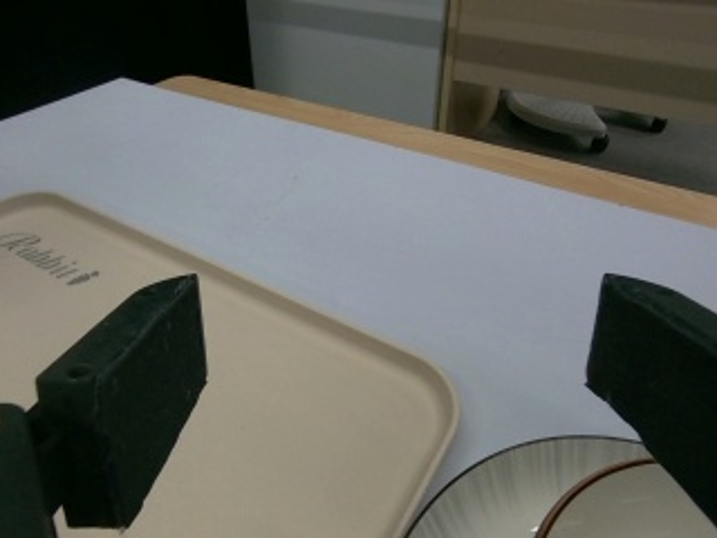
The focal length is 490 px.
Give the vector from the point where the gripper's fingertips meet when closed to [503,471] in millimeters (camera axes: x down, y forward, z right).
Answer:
(69, 72, 47)

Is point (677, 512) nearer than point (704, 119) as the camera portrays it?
Yes

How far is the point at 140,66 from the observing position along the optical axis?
1.133 metres

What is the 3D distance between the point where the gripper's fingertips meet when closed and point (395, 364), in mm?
144

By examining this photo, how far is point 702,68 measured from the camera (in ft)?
3.572

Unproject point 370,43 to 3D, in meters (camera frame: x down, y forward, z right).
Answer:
(-0.641, 1.384, 0.034)

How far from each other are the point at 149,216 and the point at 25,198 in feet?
0.322

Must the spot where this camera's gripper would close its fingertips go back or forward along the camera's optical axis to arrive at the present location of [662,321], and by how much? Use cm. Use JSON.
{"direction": "back", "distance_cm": 3.3}

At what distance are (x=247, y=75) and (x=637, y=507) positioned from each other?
4.958ft

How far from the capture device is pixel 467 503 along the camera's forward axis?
0.178 m

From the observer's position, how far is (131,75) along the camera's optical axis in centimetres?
112.2

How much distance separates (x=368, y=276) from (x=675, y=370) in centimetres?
23.9

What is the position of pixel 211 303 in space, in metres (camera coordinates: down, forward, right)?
(0.021, 0.289, -0.088)

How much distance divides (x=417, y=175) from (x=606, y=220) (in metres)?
0.150

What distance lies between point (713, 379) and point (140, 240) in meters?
0.331

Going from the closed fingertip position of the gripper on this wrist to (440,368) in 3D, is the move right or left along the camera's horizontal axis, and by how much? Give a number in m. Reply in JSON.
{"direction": "right", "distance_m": 0.032}

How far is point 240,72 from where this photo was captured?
1.414m

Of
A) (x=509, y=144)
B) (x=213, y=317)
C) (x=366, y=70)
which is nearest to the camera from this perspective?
(x=213, y=317)

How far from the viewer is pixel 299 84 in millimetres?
1547

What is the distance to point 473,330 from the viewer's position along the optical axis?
0.274m

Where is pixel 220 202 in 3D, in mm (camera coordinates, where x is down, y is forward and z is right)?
(-52, 381, -108)

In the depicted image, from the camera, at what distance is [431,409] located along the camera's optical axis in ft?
0.759

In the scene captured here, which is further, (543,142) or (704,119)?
(543,142)

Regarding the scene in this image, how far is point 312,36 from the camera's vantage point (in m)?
1.438

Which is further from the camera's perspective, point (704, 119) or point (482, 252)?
point (704, 119)

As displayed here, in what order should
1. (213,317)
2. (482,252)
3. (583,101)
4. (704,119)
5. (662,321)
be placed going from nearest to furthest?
(662,321)
(213,317)
(482,252)
(704,119)
(583,101)

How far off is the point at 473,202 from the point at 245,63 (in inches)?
49.21
